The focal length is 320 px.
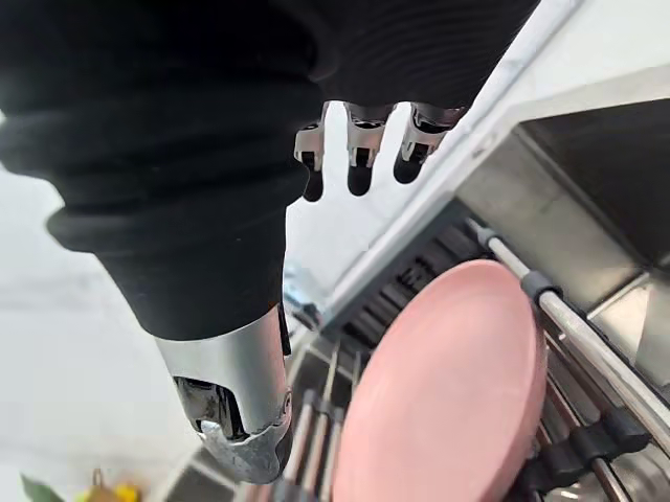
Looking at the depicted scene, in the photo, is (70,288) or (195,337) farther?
(70,288)

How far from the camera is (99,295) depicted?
1.819ft

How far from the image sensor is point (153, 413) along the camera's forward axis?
2.222ft

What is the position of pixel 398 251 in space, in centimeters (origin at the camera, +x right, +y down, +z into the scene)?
(7.4, -1.2, 32.6)

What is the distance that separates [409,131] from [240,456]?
14.8 centimetres

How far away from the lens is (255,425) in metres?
0.073

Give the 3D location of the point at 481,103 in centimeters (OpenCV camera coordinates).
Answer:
(21.7, -22.5, 44.6)

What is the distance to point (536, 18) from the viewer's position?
397 millimetres

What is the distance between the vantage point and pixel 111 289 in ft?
1.826

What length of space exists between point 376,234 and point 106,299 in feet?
1.589

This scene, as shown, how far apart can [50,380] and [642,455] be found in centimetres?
86.0

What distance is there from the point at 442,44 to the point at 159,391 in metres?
0.757

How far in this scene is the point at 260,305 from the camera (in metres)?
0.063

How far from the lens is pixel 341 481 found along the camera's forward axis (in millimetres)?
256

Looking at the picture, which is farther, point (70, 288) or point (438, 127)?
point (70, 288)

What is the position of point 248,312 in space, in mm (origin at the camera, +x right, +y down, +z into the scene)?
(-15, 10, 62)

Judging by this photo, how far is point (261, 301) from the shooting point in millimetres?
63

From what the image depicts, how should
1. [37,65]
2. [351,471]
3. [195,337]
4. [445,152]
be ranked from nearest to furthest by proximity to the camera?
[37,65] → [195,337] → [351,471] → [445,152]

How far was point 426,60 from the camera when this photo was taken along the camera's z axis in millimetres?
66

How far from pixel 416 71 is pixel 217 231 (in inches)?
2.20

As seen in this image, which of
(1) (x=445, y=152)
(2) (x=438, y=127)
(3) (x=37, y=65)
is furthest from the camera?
(1) (x=445, y=152)

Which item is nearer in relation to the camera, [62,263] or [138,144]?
[138,144]

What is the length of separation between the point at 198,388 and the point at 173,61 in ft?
0.199
